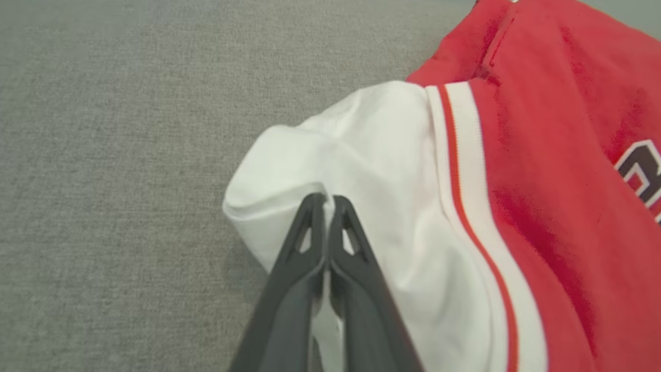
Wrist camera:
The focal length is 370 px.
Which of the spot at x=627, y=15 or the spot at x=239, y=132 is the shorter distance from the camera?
The spot at x=239, y=132
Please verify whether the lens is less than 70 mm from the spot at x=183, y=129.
No
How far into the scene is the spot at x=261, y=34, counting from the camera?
Around 221 mm
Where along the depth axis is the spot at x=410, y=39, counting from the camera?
Around 253 mm
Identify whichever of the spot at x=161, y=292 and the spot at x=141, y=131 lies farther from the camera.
The spot at x=141, y=131
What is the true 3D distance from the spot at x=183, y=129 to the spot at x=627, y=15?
Around 934 mm
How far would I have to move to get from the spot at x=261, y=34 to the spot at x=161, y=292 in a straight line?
Around 164 mm
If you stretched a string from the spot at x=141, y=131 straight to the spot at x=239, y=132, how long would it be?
Around 42 mm
